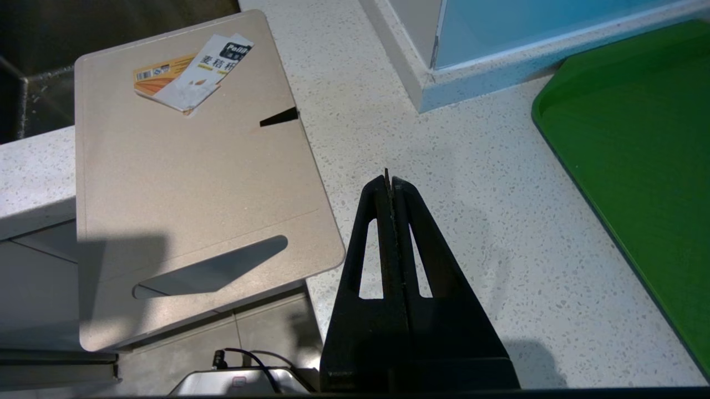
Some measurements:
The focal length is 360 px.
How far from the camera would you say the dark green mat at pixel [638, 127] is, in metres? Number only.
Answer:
0.390
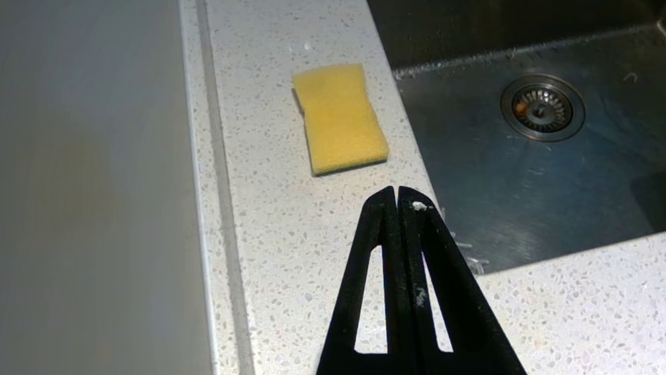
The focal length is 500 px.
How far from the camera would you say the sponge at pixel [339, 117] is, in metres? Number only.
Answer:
0.396
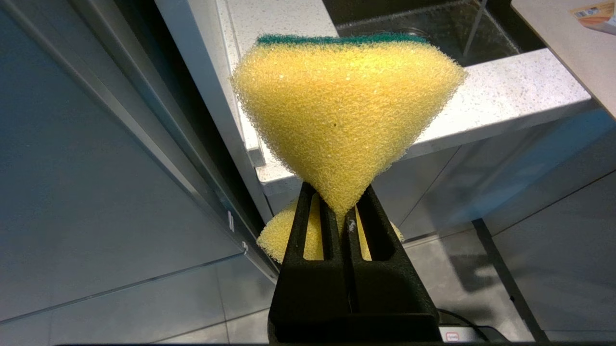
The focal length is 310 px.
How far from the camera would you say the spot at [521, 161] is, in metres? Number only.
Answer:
0.652
